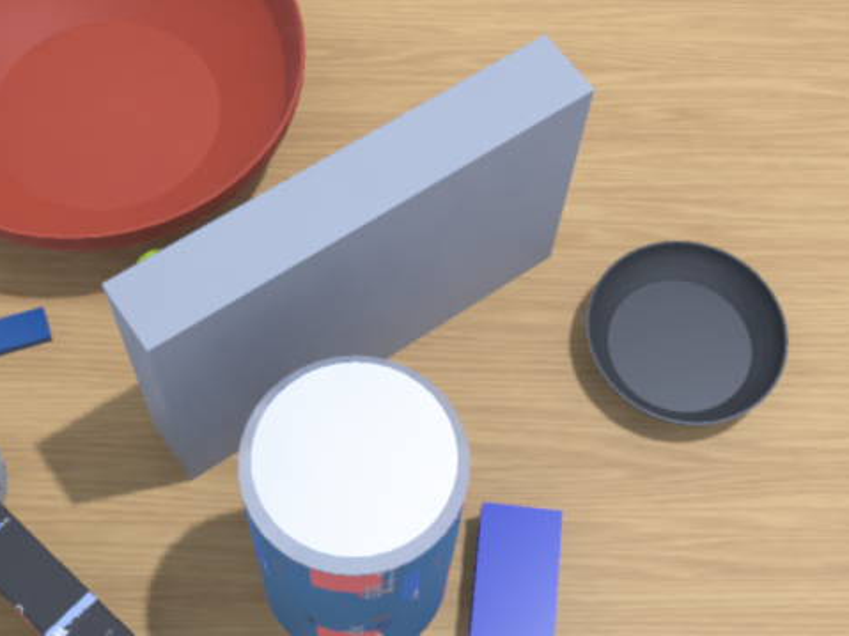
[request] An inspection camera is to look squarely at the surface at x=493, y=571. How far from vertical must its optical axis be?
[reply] Roughly 0°
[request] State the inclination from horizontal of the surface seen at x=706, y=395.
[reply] Roughly 0°
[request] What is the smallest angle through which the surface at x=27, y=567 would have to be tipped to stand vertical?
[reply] Roughly 90°
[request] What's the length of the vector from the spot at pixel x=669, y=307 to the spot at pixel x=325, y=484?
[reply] Roughly 212 mm
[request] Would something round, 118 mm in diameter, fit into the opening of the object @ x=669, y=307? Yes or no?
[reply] No
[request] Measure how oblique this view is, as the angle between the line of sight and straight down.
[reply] Roughly 26°
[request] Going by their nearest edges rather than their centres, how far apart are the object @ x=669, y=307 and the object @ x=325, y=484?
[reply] Roughly 83 mm
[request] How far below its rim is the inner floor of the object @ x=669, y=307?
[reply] Roughly 14 mm
